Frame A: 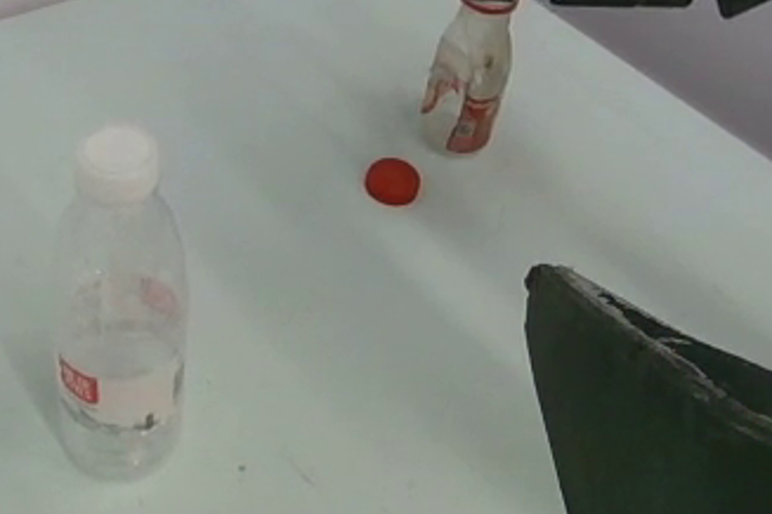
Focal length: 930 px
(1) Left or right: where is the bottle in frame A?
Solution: left
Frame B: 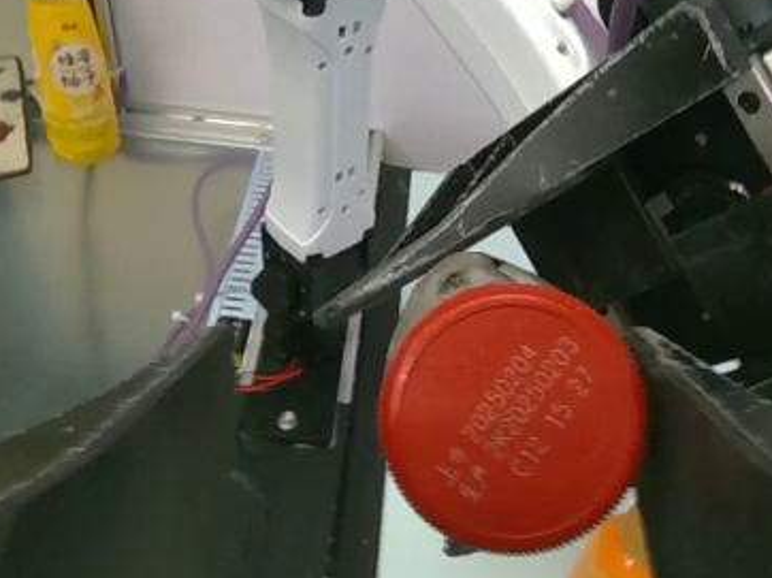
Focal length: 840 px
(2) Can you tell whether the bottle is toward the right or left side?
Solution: left
